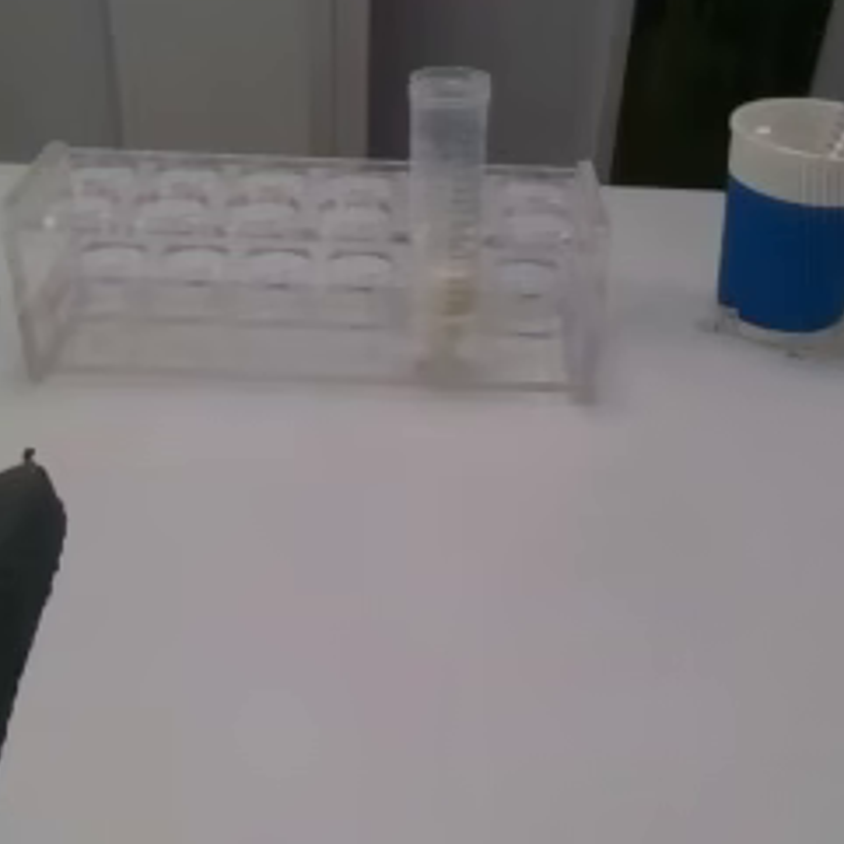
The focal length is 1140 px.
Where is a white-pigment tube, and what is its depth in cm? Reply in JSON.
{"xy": [450, 222], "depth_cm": 45.2}
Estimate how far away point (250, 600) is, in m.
0.38
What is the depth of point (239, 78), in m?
1.16
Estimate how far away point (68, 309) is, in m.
0.47
